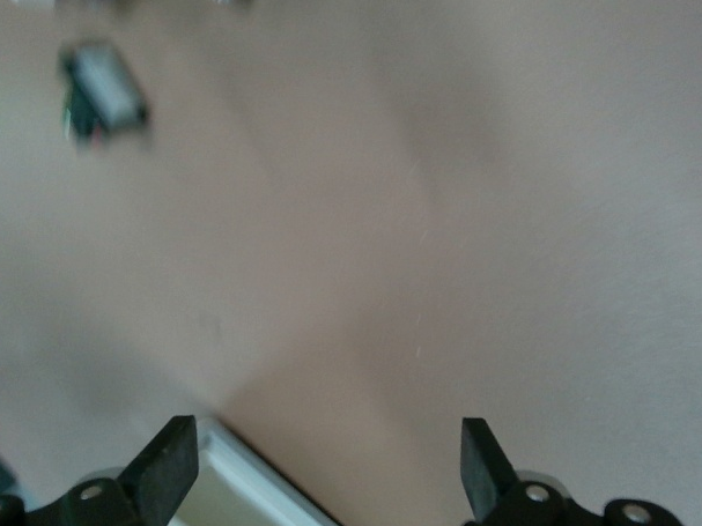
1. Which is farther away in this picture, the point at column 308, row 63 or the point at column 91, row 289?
In this photo, of the point at column 308, row 63 and the point at column 91, row 289, the more distant one is the point at column 91, row 289.
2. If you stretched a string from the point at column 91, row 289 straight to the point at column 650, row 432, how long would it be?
Going straight from the point at column 91, row 289 to the point at column 650, row 432 covers 44.8 centimeters.
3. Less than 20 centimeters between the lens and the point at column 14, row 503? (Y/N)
Y
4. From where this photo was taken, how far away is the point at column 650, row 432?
The depth at the point at column 650, row 432 is 27.1 centimeters.
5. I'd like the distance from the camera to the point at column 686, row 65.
The distance from the camera to the point at column 686, row 65 is 19.4 centimeters.
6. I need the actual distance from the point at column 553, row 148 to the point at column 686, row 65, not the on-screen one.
The point at column 686, row 65 lies at a distance from the point at column 553, row 148 of about 6.1 centimeters.
